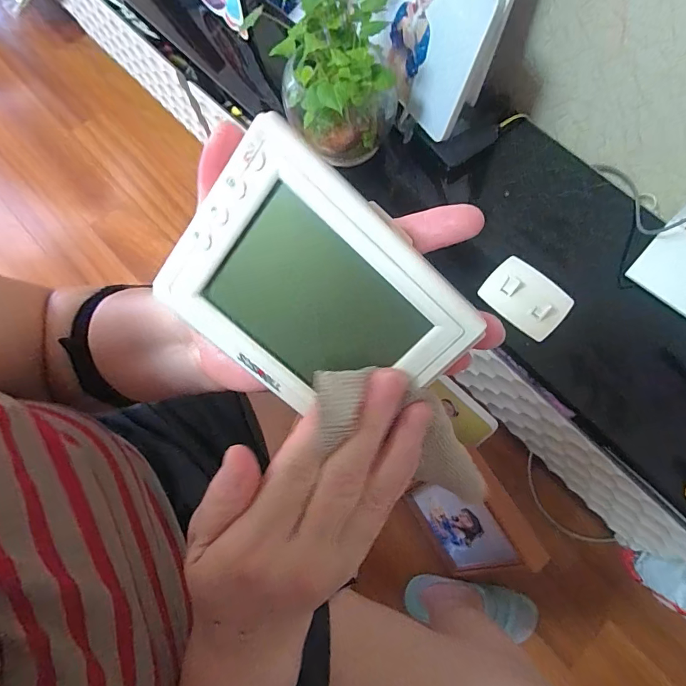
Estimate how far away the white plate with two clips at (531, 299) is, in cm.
60.6
